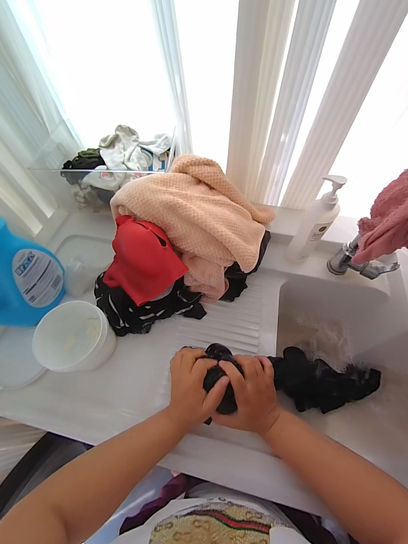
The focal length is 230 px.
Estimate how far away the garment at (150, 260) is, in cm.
46.4
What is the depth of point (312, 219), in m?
0.47
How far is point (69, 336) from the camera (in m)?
0.41
